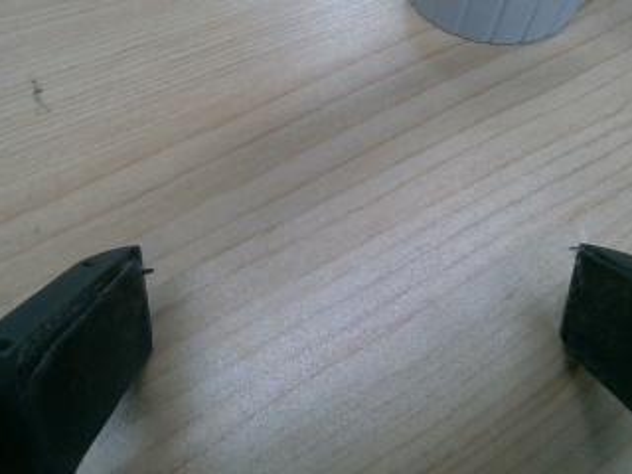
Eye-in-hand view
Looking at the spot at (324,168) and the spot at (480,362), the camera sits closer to the spot at (480,362).
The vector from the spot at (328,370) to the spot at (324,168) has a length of 2 inches.
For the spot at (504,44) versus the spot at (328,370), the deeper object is the spot at (504,44).
